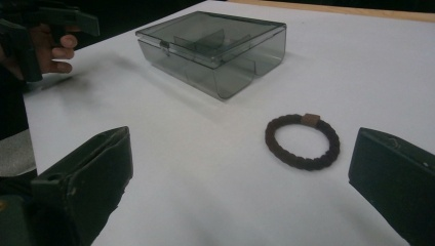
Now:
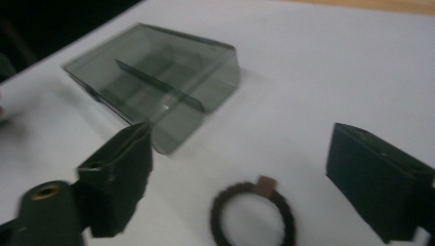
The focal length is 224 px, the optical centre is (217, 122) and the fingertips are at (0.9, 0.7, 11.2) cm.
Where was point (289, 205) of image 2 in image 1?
[334, 128]
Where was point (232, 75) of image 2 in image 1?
[280, 47]
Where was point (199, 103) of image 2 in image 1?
[253, 62]
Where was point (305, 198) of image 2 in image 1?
[346, 127]
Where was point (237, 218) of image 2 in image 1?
[287, 139]
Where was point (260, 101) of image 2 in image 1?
[302, 71]
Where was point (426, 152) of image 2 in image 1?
out of view
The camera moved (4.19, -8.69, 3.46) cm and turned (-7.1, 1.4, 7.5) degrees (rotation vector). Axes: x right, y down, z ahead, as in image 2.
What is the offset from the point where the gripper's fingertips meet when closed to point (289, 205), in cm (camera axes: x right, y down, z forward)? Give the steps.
Same point in image 1: (334, 128)
Lens distortion: small
Corrected for the turn = (334, 128) rotated by (7.1, -1.4, -7.5) degrees = (326, 85)
Shift in y = 85 - 205 = -120 px
Pixels from centre = 85 - 122 = -37 px
Depth = (focal length * move down - pixels from centre * move ahead) / shift = (224 * (-8.69) - (-37) * 3.46) / (-120) = (-1946.56 - (-128.02)) / (-120) = -1818.54 / (-120) = 15.2 cm
Right of the camera = (x - centre x) * depth / focal length = (289 - 217) * 15.2 / 224 = 4.9 cm
Down from the camera = (y - centre y) * depth / focal length = (205 - 122) * 15.2 / 224 = 5.6 cm
From the fingertips = (right, down, depth) - fingertips = (4.9, 5.6, 15.2) - (0.9, 0.7, 11.2) = (4.0, 4.9, 4.0) cm
Would the fingertips close on that exact spot? no
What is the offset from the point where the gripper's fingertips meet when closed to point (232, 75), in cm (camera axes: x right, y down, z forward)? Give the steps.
Same point in image 1: (280, 47)
Lens distortion: small
Corrected for the turn = (280, 47) rotated by (7.1, -1.4, -7.5) degrees = (265, 7)
Shift in y = 7 - 75 = -68 px
Pixels from centre = 7 - 122 = -115 px
Depth = (focal length * move down - pixels from centre * move ahead) / shift = (224 * (-8.69) - (-115) * 3.46) / (-68) = (-1946.56 - (-397.9)) / (-68) = -1548.66 / (-68) = 22.8 cm
Right of the camera = (x - centre x) * depth / focal length = (232 - 217) * 22.8 / 224 = 1.5 cm
Down from the camera = (y - centre y) * depth / focal length = (75 - 122) * 22.8 / 224 = -4.8 cm
From the fingertips = (right, down, depth) - fingertips = (1.5, -4.8, 22.8) - (0.9, 0.7, 11.2) = (0.6, -5.5, 11.6) cm
Would the fingertips close on that exact spot? no
